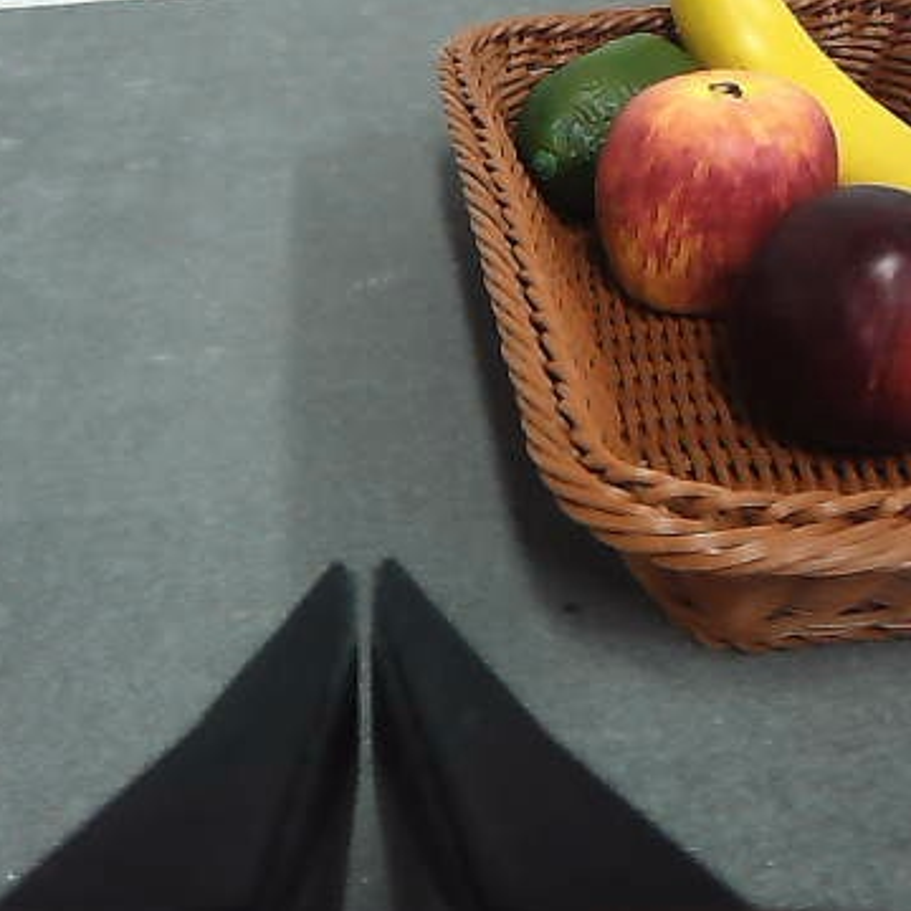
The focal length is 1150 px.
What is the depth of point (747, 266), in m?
0.314
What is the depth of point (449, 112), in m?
0.385
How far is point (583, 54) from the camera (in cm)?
44.6
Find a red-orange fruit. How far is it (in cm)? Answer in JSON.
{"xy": [712, 185], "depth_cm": 32.6}
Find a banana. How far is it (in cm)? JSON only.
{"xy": [854, 117], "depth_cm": 37.0}
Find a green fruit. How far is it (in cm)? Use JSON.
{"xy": [598, 112], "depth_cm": 38.7}
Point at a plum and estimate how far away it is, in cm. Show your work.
Location: (869, 315)
Edges: (818, 450), (904, 193)
Apparent size = √((904 − 818)² + (450 − 193)²) = 271 px
Actual size ≈ 6.8 cm
Depth = focal length × actual size ÷ apparent size = 1150 × 6.8 ÷ 271 = 28.9 cm
